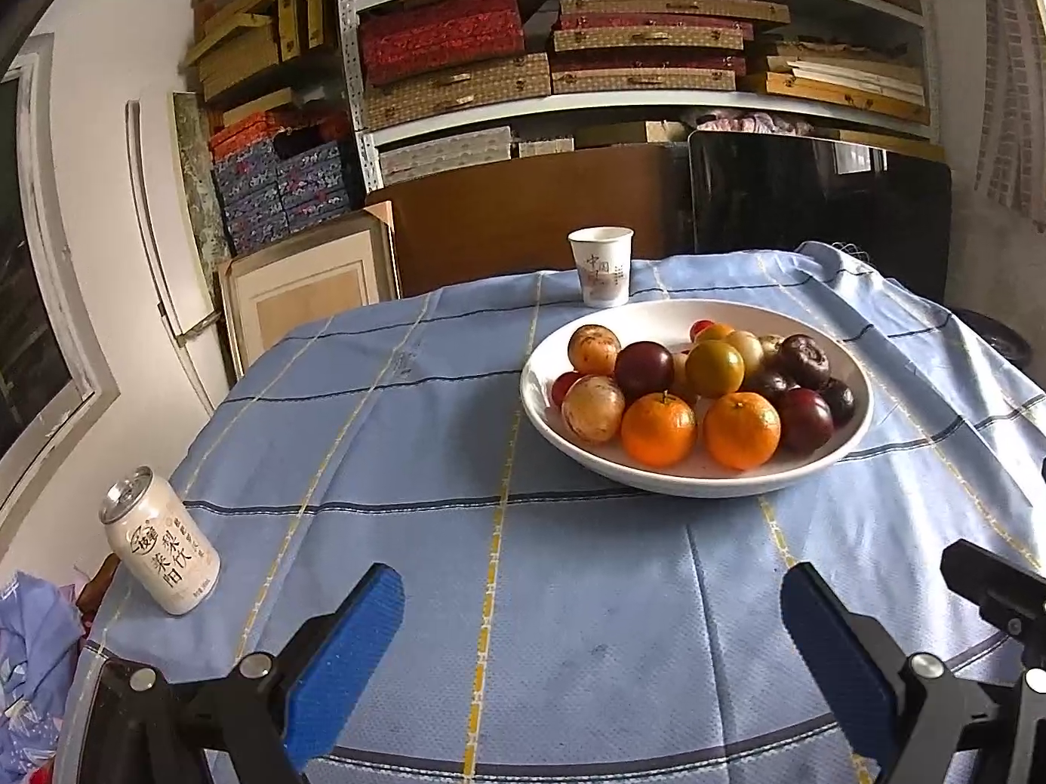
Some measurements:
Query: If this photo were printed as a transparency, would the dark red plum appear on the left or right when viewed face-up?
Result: right
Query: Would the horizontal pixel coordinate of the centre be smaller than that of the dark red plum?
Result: yes
